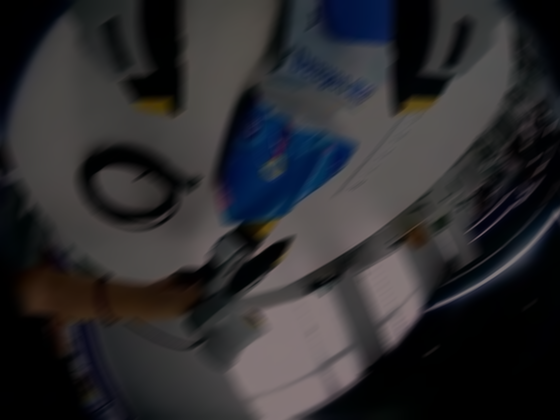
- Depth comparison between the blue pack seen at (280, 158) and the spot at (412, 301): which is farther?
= spot at (412, 301)
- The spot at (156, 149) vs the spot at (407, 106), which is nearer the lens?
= spot at (407, 106)
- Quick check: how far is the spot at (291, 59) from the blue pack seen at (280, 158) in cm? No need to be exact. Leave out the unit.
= 8
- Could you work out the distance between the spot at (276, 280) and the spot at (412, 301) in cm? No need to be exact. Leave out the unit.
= 392
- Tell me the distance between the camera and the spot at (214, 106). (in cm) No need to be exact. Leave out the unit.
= 13
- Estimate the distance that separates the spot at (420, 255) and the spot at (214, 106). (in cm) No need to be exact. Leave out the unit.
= 531
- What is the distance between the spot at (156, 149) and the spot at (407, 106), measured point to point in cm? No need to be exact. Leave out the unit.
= 20
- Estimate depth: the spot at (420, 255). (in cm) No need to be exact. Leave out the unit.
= 368
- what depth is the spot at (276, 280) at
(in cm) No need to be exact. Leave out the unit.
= 106
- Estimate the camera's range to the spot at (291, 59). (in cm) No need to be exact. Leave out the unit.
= 10
